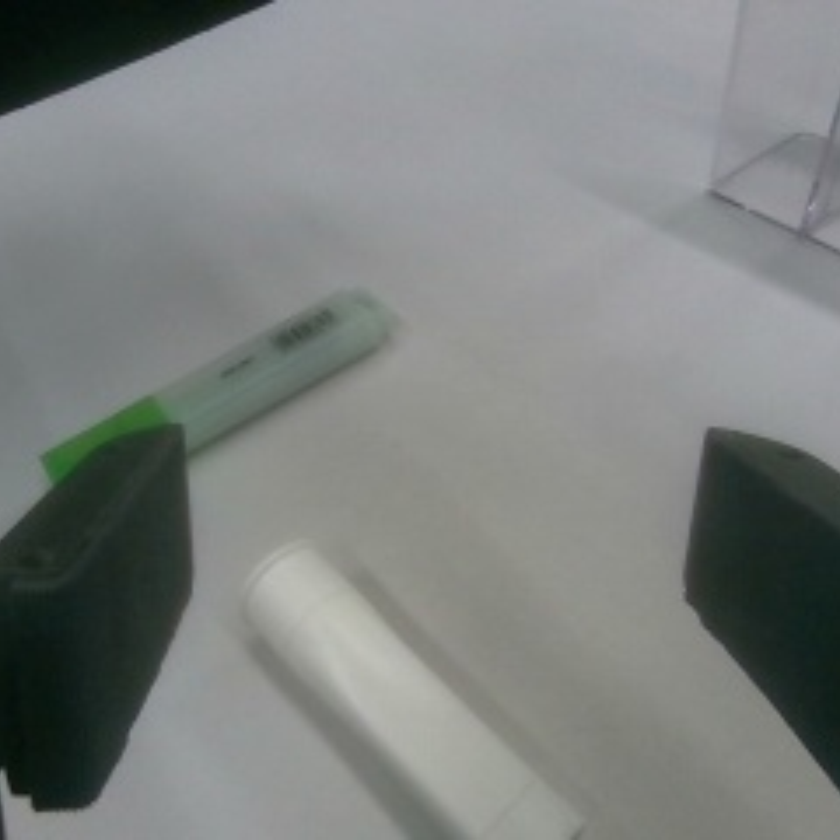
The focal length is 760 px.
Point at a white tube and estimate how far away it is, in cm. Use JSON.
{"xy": [400, 698], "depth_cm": 16.1}
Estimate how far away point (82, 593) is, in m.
0.067
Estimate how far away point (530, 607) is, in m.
0.192
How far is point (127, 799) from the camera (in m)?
0.177
